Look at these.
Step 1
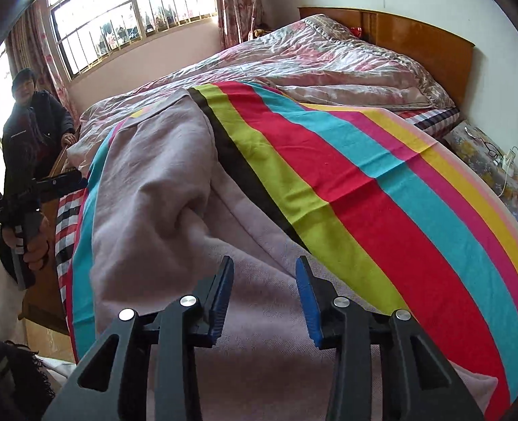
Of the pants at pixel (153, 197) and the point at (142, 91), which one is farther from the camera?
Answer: the point at (142, 91)
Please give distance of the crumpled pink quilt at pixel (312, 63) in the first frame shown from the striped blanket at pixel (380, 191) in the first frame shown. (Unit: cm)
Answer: ~113 cm
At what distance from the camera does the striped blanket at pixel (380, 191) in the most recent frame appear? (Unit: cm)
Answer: ~19 cm
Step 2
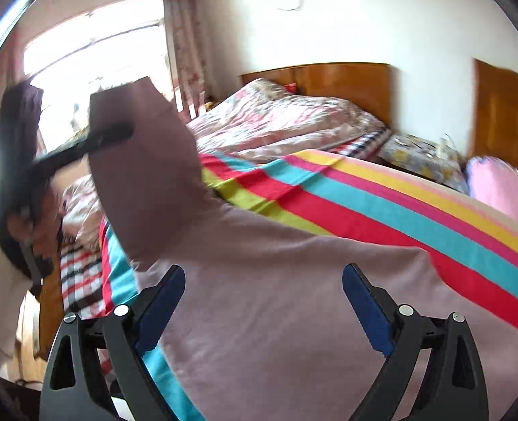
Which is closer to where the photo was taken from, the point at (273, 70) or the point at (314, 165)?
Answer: the point at (314, 165)
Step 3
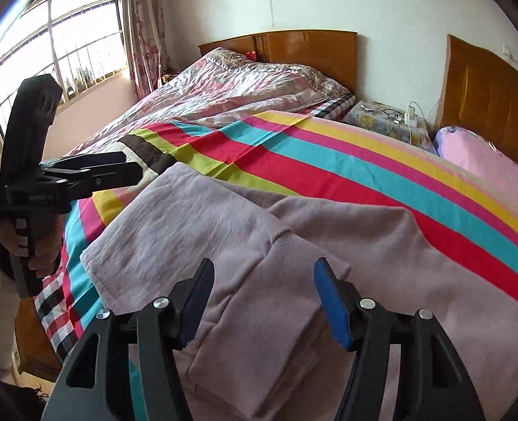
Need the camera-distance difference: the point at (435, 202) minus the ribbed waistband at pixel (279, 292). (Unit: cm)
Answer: ~8 cm
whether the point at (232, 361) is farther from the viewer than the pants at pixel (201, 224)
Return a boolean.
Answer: false
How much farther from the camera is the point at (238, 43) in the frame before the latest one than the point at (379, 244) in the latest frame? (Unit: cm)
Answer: 146 cm
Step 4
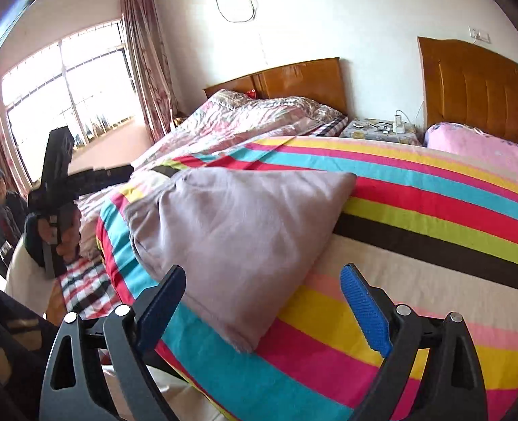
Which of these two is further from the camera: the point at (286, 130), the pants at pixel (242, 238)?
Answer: the point at (286, 130)
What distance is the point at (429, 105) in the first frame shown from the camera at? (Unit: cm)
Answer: ~65 cm
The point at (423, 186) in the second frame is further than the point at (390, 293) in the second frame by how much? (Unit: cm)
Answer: ~14 cm
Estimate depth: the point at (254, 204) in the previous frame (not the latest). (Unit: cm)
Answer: ~21 cm
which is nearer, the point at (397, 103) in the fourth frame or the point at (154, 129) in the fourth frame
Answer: the point at (397, 103) in the fourth frame
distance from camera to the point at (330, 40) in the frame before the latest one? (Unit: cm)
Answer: ~97 cm
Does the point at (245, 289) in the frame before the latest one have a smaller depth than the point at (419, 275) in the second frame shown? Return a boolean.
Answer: true
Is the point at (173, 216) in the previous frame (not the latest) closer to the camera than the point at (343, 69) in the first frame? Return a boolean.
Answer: true
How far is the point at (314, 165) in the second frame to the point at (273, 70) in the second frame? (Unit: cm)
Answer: ~159 cm
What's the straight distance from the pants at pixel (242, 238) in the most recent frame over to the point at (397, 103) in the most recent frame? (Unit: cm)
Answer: ~152 cm
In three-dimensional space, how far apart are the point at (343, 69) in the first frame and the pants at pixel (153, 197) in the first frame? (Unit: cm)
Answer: ~112 cm
